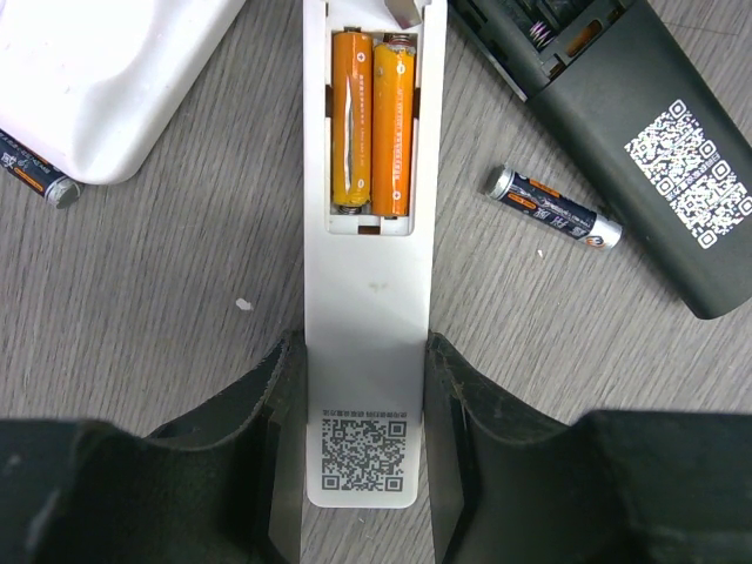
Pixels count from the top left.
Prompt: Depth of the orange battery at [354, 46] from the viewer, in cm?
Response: 11.1 cm.

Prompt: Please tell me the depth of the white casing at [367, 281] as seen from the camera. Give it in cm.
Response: 12.6 cm.

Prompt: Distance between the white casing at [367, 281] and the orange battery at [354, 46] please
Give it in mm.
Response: 59 mm.

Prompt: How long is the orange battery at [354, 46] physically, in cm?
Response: 4.4 cm.

